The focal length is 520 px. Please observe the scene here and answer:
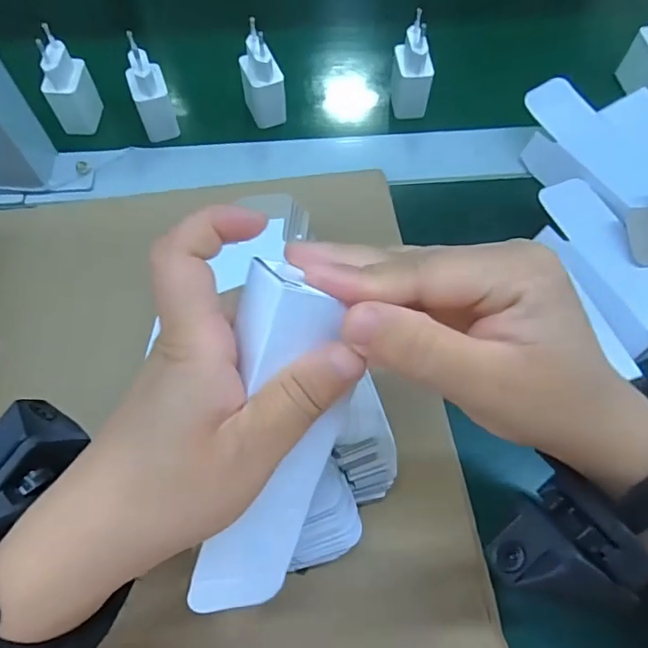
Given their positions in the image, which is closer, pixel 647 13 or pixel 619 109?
pixel 619 109

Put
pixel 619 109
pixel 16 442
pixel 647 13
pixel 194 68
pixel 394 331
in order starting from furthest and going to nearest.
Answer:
pixel 647 13 > pixel 194 68 > pixel 619 109 > pixel 16 442 > pixel 394 331

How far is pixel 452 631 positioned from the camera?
287 millimetres

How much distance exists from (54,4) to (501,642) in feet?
2.677

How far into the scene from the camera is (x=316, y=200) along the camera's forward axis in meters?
0.407

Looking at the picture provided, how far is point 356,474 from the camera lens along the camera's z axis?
279mm

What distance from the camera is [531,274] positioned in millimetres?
164

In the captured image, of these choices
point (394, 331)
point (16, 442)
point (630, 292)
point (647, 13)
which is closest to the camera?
point (394, 331)

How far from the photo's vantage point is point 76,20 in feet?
2.289

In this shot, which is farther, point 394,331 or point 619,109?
point 619,109

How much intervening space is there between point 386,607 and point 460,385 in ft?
0.661

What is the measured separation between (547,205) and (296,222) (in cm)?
18.5

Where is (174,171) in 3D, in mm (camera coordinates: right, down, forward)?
(-117, -120, 414)

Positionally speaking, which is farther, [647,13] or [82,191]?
[647,13]

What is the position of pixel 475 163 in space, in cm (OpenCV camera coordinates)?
(12.3, -13.1, 42.6)

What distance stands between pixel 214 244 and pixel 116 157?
30.0 cm

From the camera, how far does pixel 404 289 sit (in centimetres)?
17.0

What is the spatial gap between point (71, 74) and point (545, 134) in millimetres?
377

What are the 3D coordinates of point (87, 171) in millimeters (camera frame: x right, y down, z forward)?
(-188, -122, 419)

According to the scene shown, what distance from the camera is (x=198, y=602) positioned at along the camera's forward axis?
19.9cm

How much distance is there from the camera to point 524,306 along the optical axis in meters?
0.165

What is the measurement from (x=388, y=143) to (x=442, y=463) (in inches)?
10.44

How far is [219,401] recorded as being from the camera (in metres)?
0.163
